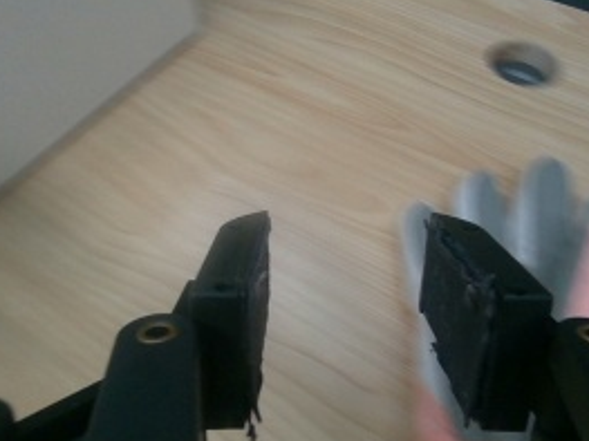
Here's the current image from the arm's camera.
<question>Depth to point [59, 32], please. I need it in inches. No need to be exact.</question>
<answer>11 in</answer>
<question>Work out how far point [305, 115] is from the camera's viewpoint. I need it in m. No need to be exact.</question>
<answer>0.32 m</answer>
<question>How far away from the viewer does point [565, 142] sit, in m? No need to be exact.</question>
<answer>0.30 m</answer>
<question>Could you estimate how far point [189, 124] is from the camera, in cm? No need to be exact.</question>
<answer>32 cm</answer>
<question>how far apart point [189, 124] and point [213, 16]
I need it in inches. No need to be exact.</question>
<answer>5 in</answer>
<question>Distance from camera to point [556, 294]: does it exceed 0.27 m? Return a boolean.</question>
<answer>false</answer>
